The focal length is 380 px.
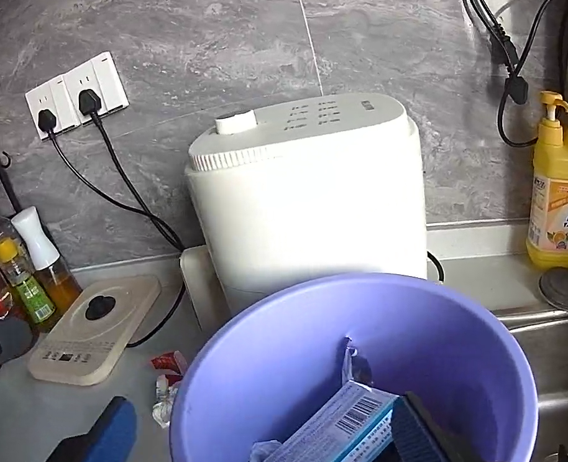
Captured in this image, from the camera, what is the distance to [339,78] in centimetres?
44.8

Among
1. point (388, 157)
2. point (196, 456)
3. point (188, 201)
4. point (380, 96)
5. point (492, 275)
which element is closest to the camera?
point (196, 456)

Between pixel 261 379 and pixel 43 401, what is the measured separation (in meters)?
0.388

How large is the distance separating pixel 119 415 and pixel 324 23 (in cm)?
45.6

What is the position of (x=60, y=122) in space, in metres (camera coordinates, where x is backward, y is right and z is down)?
(-0.494, -0.331, -0.178)

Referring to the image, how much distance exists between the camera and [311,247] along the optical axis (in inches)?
11.41

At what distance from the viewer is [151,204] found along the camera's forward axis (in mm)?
566

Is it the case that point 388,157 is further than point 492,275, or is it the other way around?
point 492,275

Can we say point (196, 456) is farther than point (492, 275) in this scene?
No

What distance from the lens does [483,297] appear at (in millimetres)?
439

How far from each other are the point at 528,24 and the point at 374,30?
8.13 inches

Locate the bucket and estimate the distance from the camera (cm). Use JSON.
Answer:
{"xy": [350, 316], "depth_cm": 26.4}

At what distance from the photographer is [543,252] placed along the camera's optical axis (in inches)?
16.93

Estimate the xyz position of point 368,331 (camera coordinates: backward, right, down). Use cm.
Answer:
(-26.4, 6.2, 7.1)

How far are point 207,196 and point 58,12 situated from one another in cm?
42.1

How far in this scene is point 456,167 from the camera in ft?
1.564

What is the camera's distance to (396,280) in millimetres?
247

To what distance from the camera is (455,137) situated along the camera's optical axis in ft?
1.503
